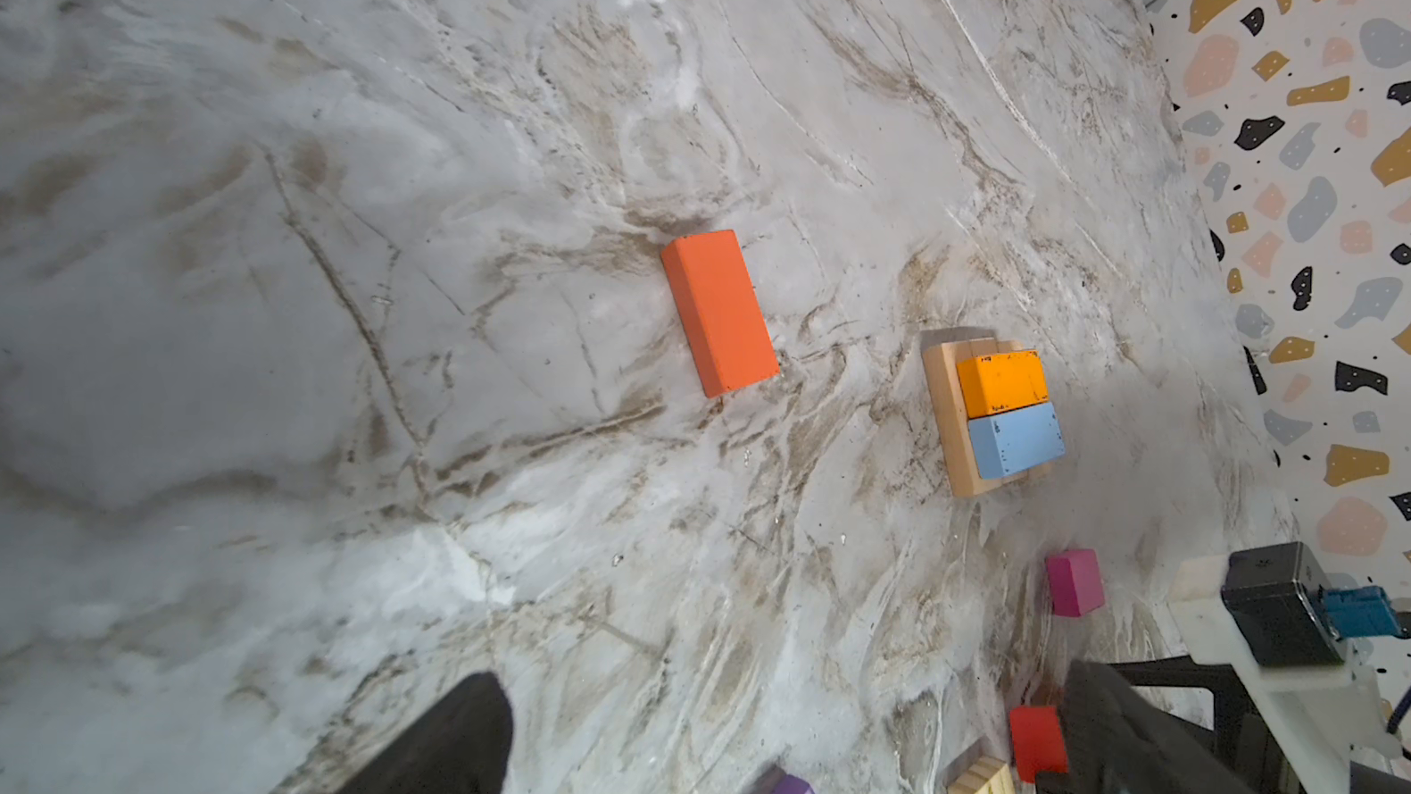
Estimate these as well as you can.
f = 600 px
Taking the arched notch near <1037, 739> as reference, the orange-red long block near <720, 311> appears on the left side in the photo.
To sit at the horizontal centre of the frame, the magenta cube near <1074, 583> should move left.
To place the orange-red long block near <720, 311> at the blue block near <1015, 440>, the robot would have to move it horizontally to the right in the image.
If the orange block near <1001, 380> were picked up and set down at the orange-red long block near <720, 311>, it would have traveled across the image to the left.
The way the orange-red long block near <720, 311> must go, vertically in the frame, to land at the arched notch near <1037, 739> is down.
Toward the arched notch near <1037, 739>, the orange block near <1001, 380> must move in the image in this vertical direction: down.
